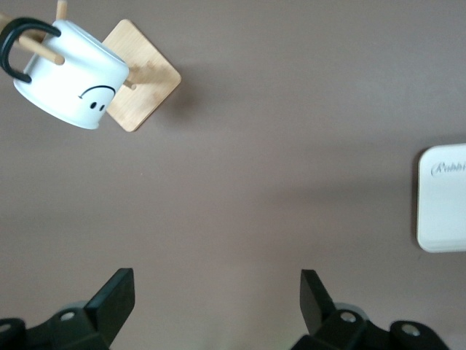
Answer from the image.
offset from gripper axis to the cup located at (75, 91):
left: 16 cm, then up: 14 cm
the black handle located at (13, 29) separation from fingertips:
29 cm
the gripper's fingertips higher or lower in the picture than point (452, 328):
higher
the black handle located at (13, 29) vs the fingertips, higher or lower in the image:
higher
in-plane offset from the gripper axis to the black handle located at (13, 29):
left: 19 cm, then up: 19 cm
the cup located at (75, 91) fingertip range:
26 cm
